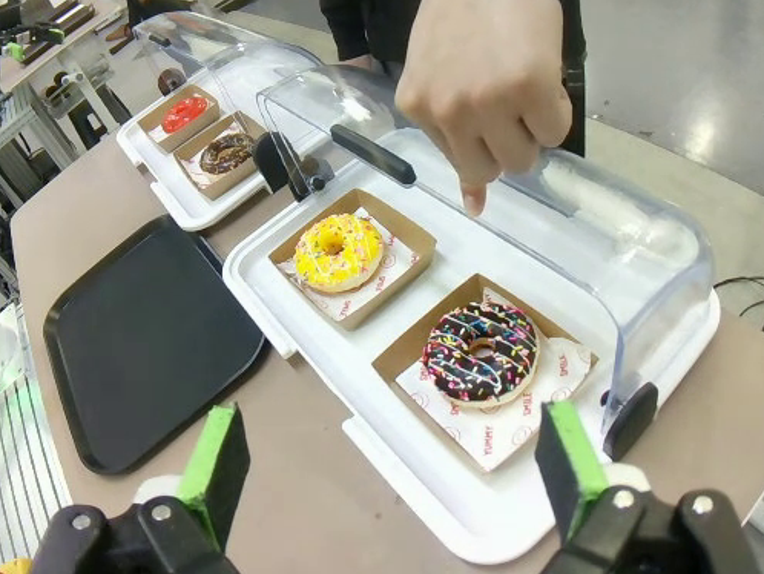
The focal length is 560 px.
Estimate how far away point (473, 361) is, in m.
0.429
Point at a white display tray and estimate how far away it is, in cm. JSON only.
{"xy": [490, 516], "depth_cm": 36.4}
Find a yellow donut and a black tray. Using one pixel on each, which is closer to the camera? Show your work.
Yellow donut: pixel (341, 252), depth ≈ 57.0 cm
Black tray: pixel (149, 336), depth ≈ 66.4 cm
Depths: 57.0 < 66.4
Closer: yellow donut
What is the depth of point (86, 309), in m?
0.743
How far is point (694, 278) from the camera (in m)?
0.308
